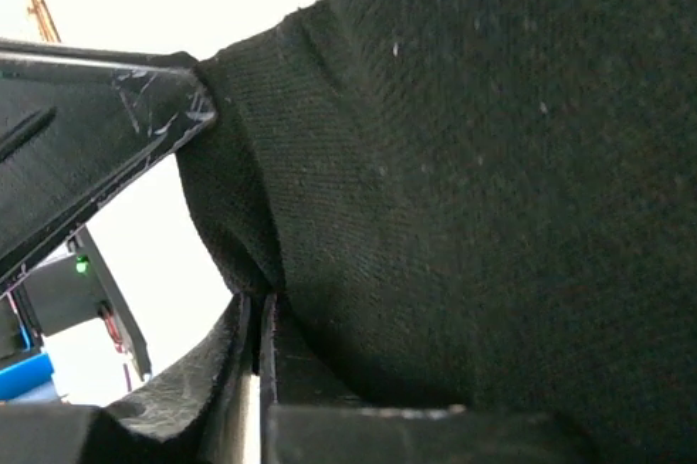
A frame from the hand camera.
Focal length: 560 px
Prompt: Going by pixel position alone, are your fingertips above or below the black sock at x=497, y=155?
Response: below

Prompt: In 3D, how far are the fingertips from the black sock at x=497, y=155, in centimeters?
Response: 9.2 cm

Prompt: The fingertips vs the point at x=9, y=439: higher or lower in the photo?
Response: higher

